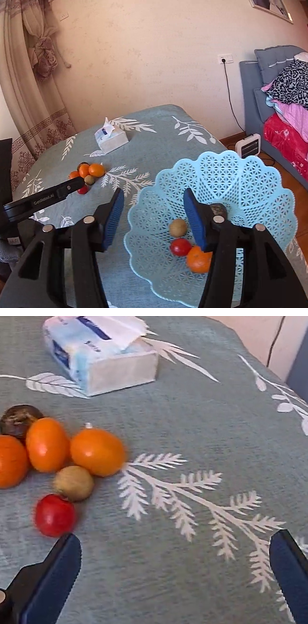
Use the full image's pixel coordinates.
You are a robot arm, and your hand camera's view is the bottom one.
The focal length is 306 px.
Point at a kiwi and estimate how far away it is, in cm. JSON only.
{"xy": [73, 482], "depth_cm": 20.5}
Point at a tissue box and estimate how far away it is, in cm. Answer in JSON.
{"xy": [99, 357], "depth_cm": 28.4}
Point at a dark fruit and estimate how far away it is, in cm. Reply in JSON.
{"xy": [18, 420], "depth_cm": 22.7}
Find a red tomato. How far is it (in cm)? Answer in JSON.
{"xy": [53, 515], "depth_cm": 17.9}
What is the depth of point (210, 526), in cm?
23.2
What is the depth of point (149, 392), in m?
0.337
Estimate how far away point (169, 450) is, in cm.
28.2
